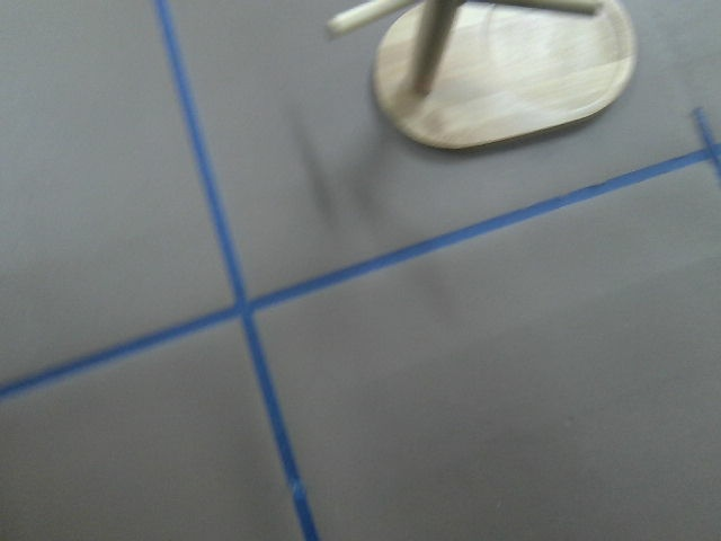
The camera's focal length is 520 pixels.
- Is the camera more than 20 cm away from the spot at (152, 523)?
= Yes
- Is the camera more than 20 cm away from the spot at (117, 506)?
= Yes
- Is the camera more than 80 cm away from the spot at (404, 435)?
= No
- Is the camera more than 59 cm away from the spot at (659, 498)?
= No
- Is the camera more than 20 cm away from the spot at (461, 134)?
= Yes
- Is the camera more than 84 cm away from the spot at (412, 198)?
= No
